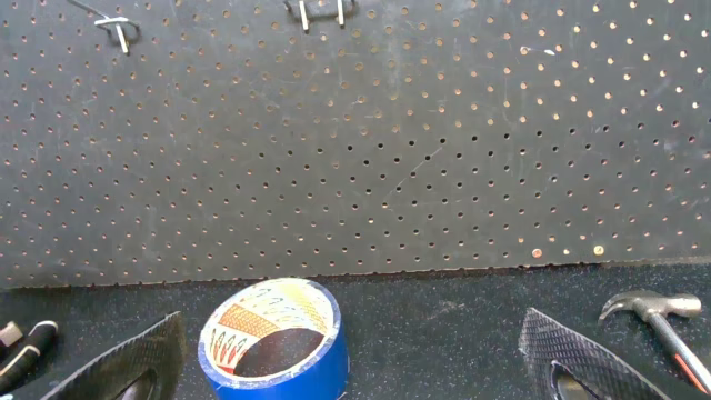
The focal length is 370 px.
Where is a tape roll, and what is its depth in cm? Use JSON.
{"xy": [272, 356], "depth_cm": 27.2}
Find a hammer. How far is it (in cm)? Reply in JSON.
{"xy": [646, 301], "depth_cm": 26.4}
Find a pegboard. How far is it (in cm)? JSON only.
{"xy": [460, 133], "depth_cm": 29.7}
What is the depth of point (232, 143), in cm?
31.6
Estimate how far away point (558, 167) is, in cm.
29.6
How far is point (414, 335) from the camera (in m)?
0.275
